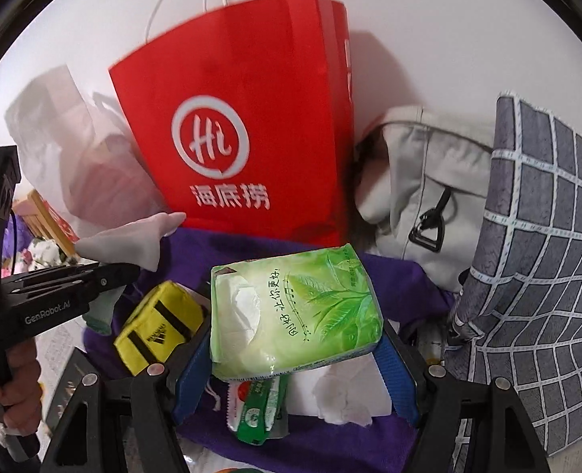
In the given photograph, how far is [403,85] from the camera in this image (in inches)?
8.93

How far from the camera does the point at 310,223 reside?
0.804 feet

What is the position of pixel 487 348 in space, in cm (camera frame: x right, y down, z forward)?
(18.4, 10.0, 15.8)

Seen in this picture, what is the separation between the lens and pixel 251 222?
0.875ft

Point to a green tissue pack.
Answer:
(292, 312)

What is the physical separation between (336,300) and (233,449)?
0.141 m

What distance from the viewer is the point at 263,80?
159 millimetres

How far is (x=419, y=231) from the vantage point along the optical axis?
0.208m

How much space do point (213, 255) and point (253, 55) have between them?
0.227 m

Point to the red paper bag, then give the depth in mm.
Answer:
[243, 124], 189 mm

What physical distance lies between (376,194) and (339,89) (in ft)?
0.356

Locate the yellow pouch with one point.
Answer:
(159,324)

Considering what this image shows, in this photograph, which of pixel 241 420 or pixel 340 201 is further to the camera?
pixel 340 201

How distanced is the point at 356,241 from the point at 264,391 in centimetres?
20.4

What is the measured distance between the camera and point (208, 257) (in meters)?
0.297

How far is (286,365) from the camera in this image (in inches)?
3.52

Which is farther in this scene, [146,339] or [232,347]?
[146,339]

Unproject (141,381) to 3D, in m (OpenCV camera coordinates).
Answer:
(-0.050, 0.046, 0.059)

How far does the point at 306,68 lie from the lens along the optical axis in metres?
0.147

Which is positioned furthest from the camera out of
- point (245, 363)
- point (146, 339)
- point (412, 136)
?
point (146, 339)
